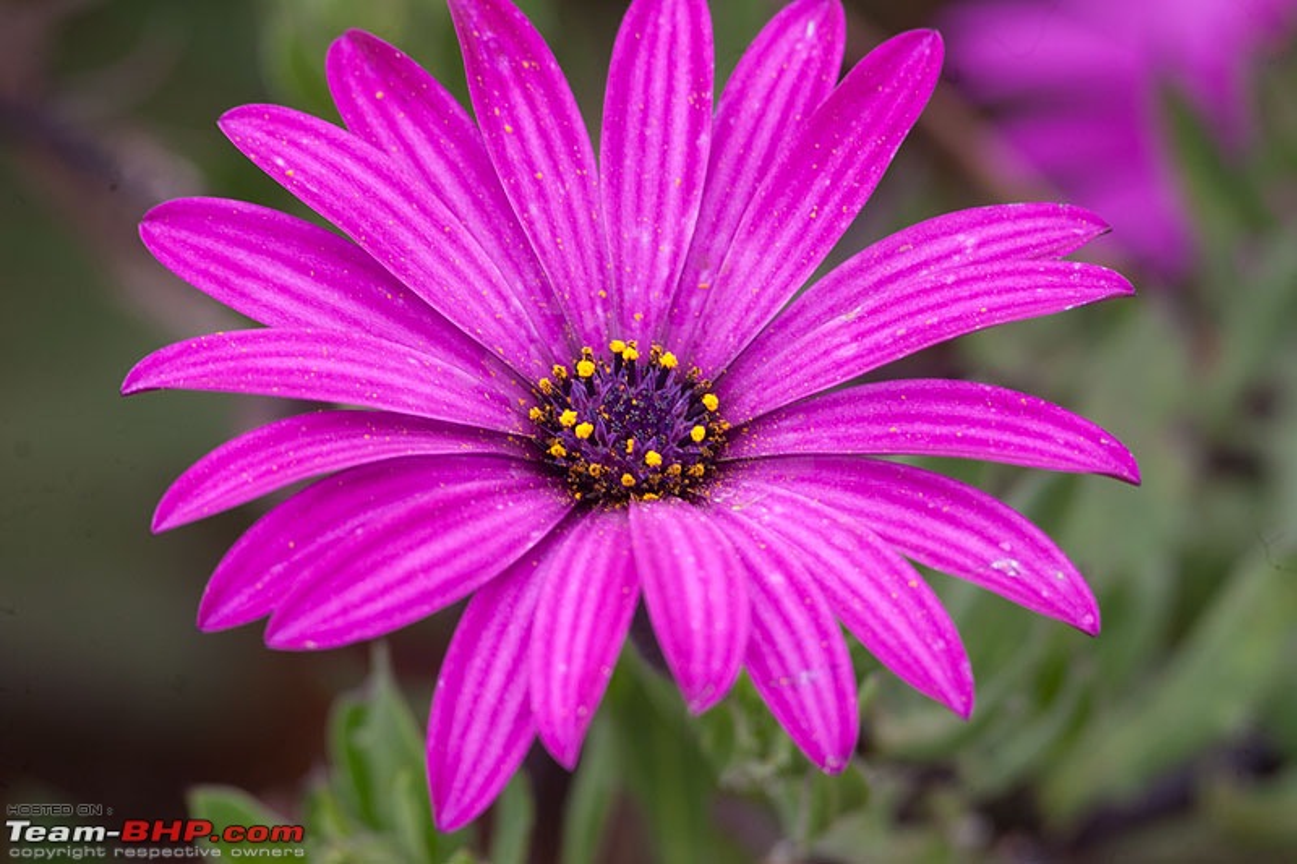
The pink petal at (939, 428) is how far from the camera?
12.9 cm
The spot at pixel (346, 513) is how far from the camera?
12.4 cm
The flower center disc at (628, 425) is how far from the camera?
14.9 cm
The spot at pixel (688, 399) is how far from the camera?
14.9 cm
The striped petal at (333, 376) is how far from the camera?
12.7 cm
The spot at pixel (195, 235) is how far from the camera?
13.1 cm
